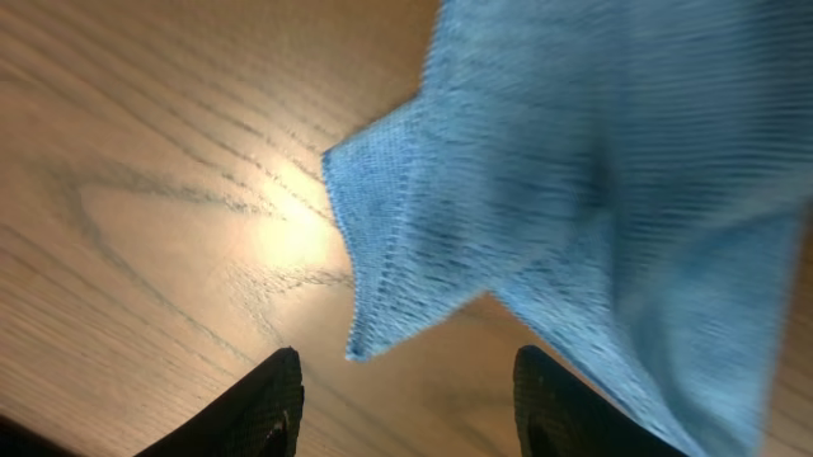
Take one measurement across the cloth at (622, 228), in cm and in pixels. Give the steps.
Physical span ≈ 15.2 cm
Edge pixels: (341, 228), (799, 228)
Apparent span = 799 - 341 = 458 px
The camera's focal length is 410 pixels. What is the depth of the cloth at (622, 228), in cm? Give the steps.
Depth = focal length · physical span / apparent span = 410 · 15.2 / 458 = 13.6 cm
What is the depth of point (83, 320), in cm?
20.1
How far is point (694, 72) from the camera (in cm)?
12.0
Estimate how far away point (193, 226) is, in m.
0.172
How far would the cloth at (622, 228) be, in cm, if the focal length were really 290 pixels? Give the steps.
Depth = focal length · physical span / apparent span = 290 · 15.2 / 458 = 9.6 cm
